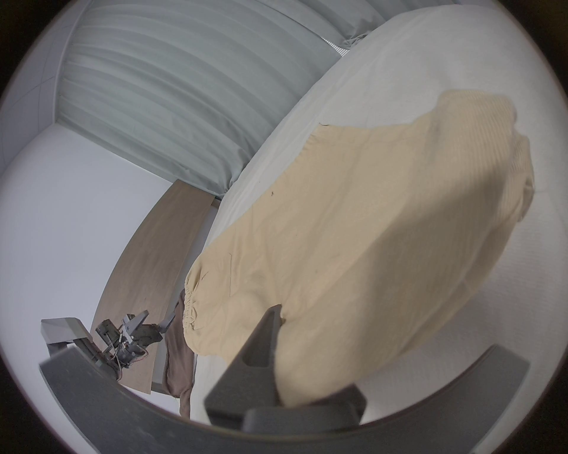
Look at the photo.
What's the depth to the point at <366, 105>, in centimeters? Number only.
16.2
In terms of distance from the camera, does the point at <303, 219> exceed the point at <337, 205>? Yes or no?
Yes
closer one? the point at <246, 226> / the point at <191, 205>
point at <246, 226>
I'd like the distance from the camera to the point at <309, 149>. In centimeters, please. Number only.
23.7
Between the point at <303, 219> and the point at <366, 105>, how far is it, in centimeters? Number only.
18.6
The point at <299, 232> — depth, in centimeters? Number only.
17.6
